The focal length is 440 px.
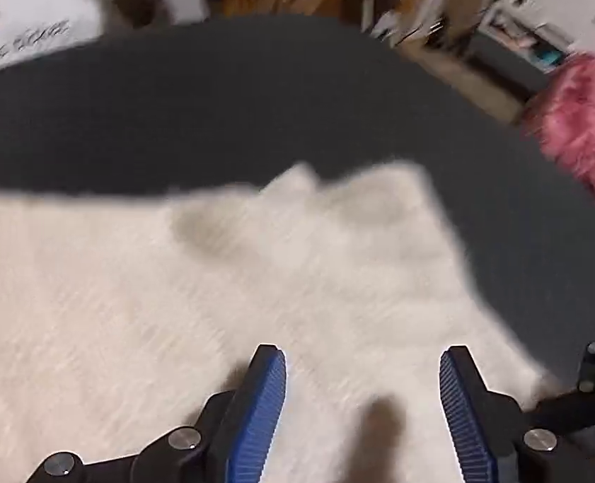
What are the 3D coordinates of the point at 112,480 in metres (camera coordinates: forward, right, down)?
(0.073, -0.039, 0.047)

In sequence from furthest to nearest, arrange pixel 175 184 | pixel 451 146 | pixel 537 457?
pixel 451 146 > pixel 175 184 > pixel 537 457

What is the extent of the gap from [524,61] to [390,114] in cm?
223.0

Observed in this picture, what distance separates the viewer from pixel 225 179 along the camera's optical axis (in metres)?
0.285

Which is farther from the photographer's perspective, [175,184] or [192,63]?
[192,63]

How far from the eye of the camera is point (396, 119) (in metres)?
0.410

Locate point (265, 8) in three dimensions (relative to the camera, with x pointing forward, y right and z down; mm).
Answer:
(1039, -102, -615)

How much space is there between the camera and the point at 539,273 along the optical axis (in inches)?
12.54

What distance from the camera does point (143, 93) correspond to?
324mm

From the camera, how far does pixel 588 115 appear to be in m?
0.812

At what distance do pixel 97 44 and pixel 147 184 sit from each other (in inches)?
8.03

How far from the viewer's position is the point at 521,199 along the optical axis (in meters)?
0.388

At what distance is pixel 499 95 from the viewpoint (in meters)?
2.157

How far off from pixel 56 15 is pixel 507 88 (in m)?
2.374

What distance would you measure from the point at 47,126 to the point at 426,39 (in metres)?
2.331

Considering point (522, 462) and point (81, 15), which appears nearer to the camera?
point (522, 462)

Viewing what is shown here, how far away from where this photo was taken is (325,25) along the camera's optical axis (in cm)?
54.3

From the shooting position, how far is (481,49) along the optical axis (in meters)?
2.216

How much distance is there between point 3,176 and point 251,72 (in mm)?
247

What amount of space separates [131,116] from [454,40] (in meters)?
2.559

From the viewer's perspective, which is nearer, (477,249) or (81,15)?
(477,249)

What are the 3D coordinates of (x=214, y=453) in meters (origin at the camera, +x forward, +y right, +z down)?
(0.078, -0.017, 0.041)

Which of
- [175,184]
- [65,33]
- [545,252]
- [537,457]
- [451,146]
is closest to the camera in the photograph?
[537,457]
